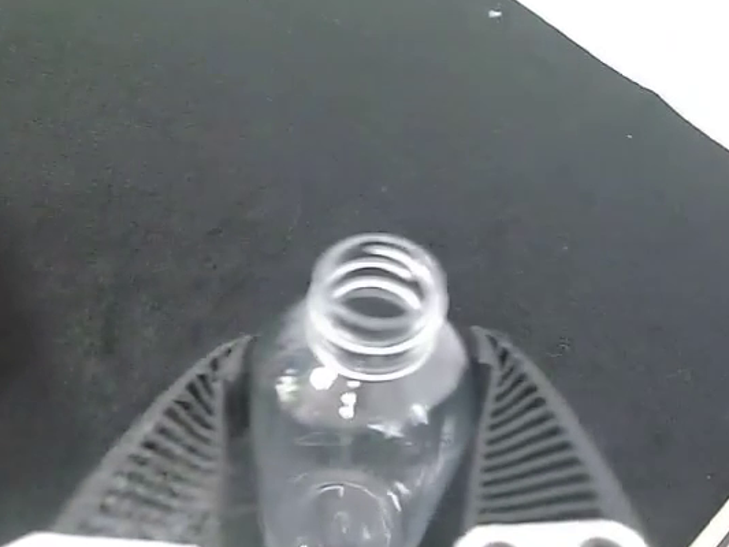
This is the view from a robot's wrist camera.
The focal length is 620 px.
**Question:** distance camera the point at 23,189
**Answer:** That's 22.6 cm.

**Question:** How far away from the viewer does the point at 234,96 sit?
**Answer:** I'd estimate 27.2 cm.

**Question:** I'm trying to figure out if the point at 462,196 or the point at 638,399 is closer to the camera. Which?
**Answer:** The point at 638,399 is nearer.

